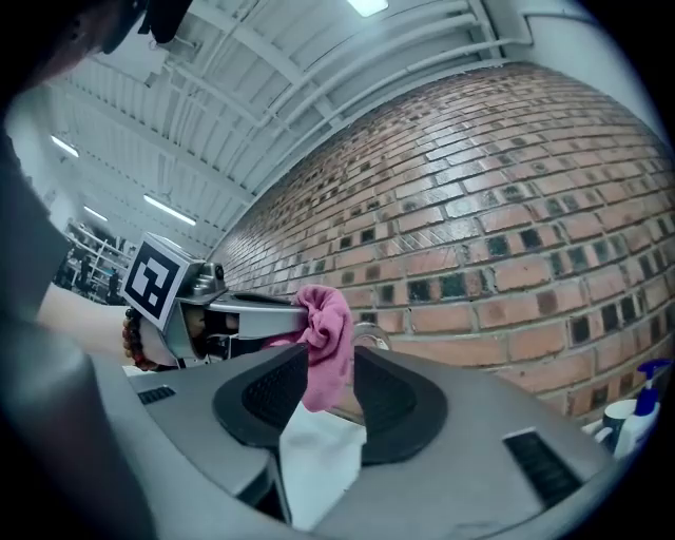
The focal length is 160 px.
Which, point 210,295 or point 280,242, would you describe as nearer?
point 210,295

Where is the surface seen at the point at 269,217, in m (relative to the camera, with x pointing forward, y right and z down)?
(1.121, -0.486, -0.377)

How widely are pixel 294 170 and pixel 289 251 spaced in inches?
38.73

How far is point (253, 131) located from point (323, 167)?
4.408ft

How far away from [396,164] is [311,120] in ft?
4.83

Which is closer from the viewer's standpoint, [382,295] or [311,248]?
[382,295]

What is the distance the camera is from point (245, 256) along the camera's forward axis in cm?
113.6

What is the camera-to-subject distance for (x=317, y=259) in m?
0.56

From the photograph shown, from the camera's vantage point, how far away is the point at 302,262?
610mm

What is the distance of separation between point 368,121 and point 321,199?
697mm

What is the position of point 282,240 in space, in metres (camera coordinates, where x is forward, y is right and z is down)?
(0.808, -0.273, -0.141)

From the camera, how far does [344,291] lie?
0.43 m

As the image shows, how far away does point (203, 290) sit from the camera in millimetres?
135

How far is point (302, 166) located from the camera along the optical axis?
1.18 meters

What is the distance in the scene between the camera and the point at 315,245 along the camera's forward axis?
1.960ft

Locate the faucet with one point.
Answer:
(372, 338)

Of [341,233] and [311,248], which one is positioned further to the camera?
[311,248]

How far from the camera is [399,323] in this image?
308mm
